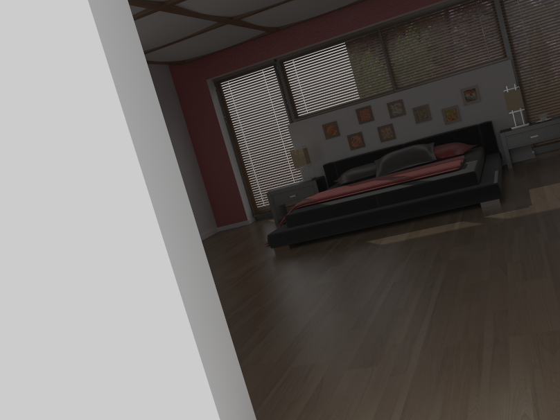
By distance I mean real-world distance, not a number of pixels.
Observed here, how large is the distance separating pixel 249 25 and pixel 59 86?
5.54 metres

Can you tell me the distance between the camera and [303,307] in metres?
3.78

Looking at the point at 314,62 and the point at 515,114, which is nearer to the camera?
the point at 515,114

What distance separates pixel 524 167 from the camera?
6728 millimetres

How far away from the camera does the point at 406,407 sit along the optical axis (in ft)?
7.03

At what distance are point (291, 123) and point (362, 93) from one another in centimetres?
101

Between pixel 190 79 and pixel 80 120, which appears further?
pixel 190 79

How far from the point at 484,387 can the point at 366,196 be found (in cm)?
362

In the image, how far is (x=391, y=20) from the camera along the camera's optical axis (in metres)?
7.71

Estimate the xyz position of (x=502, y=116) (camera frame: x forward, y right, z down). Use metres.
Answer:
(7.24, 2.66, -1.12)

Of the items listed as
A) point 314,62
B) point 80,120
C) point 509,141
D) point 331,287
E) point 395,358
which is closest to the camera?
point 80,120

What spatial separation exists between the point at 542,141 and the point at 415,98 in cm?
164

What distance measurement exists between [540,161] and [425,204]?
7.41 ft

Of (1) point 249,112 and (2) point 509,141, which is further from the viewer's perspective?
(1) point 249,112

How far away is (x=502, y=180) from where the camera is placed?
20.6ft

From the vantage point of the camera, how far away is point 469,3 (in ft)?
24.2

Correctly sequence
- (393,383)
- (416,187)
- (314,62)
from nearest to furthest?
(393,383) < (416,187) < (314,62)

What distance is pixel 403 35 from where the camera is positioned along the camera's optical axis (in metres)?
7.78

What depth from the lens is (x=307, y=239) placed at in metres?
5.78

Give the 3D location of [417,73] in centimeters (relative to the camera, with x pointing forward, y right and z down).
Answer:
(775, 175, -174)

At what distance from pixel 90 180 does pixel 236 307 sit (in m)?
2.59

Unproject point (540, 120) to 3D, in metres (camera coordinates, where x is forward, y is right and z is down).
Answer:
(6.88, 2.98, -1.02)

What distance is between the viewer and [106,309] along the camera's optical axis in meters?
1.88
